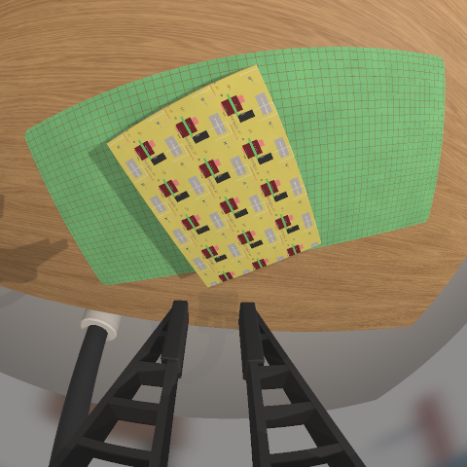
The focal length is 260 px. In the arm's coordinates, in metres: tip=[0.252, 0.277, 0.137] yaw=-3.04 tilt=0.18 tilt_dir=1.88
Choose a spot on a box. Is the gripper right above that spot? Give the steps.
Box: pixel (221, 178)
Where the gripper would land: (211, 171)
Gap right in the picture ≈ 0.012 m
Gap up in the picture ≈ -0.008 m
Picture right, in the arm's axes = (cos(yaw), sin(yaw)) = (cos(-3.04), sin(-3.04)) = (-0.995, -0.101)
Picture up, in the arm's axes = (-sin(yaw), cos(yaw)) = (0.101, -0.995)
Move = gap right × picture right + gap up × picture up = 0.012 × (-0.995, -0.101) + (-0.008) × (0.101, -0.995) = (-0.013, 0.007) m
Goal = tip + move = (0.252, 0.277) + (-0.013, 0.007) = (0.239, 0.284) m
Length of the move = √((-0.013)² + 0.007²) = 0.015 m
Lined up (within 0.02 m)? 0.015 < 0.02, so yes
